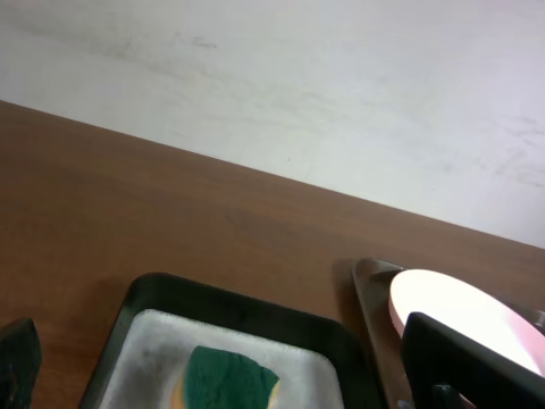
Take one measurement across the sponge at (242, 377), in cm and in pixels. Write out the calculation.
Actual size: about 6.5 cm
Edge pixels: (182, 377), (277, 377)
Apparent size = 277 - 182 = 95 px
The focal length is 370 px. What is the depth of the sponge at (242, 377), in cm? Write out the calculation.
Depth = focal length * actual size / apparent size = 370 * 6.5 / 95 = 25.3 cm
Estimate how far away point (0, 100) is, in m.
0.586
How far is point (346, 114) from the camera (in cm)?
58.8
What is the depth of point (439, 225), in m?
0.657
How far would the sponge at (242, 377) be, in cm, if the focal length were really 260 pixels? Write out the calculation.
Depth = focal length * actual size / apparent size = 260 * 6.5 / 95 = 17.8 cm
